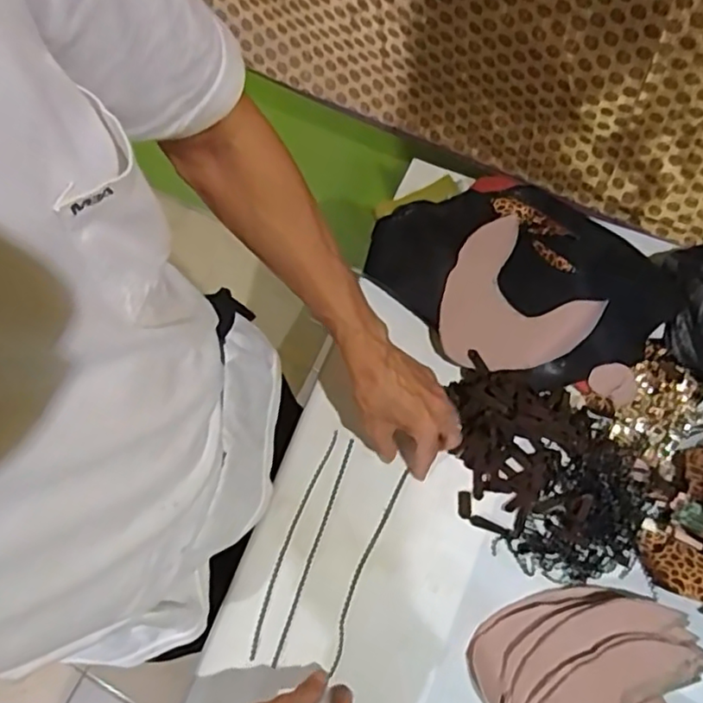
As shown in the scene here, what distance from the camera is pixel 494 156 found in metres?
0.84

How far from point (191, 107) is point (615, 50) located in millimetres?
484

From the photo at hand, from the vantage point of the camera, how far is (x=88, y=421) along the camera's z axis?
0.29m

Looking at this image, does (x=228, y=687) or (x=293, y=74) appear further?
(x=293, y=74)

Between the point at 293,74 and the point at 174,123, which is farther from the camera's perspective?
the point at 293,74

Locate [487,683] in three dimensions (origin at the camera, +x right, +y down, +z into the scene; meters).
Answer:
(0.130, 0.318, 0.584)

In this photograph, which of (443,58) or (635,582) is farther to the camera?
(443,58)

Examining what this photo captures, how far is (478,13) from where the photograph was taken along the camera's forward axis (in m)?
0.66

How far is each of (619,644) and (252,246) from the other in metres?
0.50

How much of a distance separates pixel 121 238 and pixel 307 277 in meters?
0.21

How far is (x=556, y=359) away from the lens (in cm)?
67.0

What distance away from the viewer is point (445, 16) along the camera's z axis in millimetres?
687

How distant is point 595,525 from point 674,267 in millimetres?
293

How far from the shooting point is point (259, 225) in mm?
457

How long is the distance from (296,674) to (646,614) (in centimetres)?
34.0

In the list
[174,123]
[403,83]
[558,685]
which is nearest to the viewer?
[174,123]

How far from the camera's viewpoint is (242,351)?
54.6 centimetres

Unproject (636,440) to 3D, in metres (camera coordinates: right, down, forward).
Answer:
(0.297, 0.093, 0.635)

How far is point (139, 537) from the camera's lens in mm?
365

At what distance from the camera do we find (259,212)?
1.460ft

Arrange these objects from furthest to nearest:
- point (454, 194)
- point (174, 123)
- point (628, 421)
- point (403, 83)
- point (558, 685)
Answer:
point (403, 83)
point (454, 194)
point (628, 421)
point (558, 685)
point (174, 123)

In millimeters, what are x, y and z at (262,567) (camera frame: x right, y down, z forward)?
(-92, 225, 634)

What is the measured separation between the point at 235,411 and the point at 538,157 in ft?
1.78
